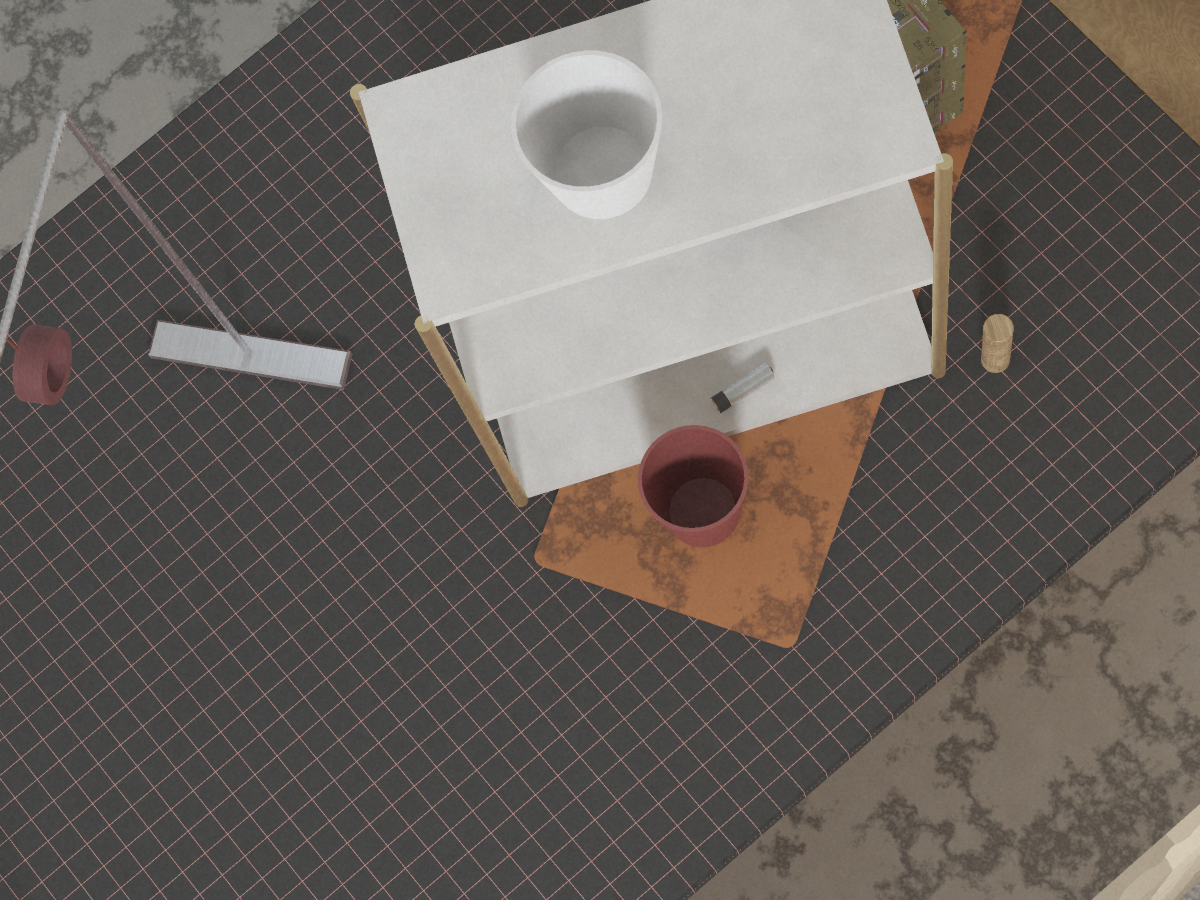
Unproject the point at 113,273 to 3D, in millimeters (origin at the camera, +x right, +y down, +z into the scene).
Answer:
(-391, -142, 2102)

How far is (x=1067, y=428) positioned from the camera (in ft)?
6.482

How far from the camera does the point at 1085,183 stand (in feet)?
6.654

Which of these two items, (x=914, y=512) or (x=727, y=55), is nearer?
(x=727, y=55)

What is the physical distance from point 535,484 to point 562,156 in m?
0.429

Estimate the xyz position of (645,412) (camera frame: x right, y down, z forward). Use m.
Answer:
(0.035, -0.029, 2.003)

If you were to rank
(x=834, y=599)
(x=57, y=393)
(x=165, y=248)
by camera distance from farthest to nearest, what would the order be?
(x=834, y=599) → (x=165, y=248) → (x=57, y=393)

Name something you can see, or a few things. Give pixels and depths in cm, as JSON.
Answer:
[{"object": "cup", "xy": [589, 131], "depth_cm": 162.6}, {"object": "battery", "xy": [743, 387], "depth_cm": 198.5}]

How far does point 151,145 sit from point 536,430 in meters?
0.411

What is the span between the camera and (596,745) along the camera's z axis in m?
1.950

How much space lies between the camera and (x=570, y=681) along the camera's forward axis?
6.449ft

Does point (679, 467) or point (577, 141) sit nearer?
point (577, 141)

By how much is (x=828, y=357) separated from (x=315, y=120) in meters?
0.466

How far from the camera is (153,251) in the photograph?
6.900 ft

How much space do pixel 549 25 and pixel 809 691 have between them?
58.5cm

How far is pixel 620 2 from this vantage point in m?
2.117

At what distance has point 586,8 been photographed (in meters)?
2.119

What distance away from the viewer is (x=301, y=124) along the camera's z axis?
2.119m
